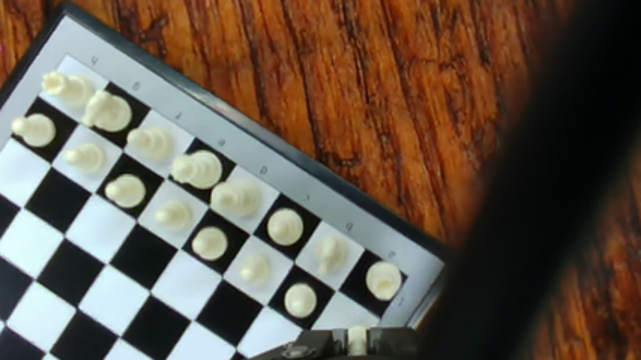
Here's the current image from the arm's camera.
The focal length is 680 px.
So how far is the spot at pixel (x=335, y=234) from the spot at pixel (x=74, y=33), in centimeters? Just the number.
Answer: 14.6
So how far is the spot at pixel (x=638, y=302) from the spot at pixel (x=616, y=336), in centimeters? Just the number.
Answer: 1.9
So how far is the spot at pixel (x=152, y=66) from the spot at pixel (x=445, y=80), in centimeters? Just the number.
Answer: 13.3
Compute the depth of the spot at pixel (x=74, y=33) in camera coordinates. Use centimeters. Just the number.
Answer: 30.7
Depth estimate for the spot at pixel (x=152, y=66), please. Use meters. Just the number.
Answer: 0.308
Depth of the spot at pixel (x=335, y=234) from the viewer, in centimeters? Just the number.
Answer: 29.8
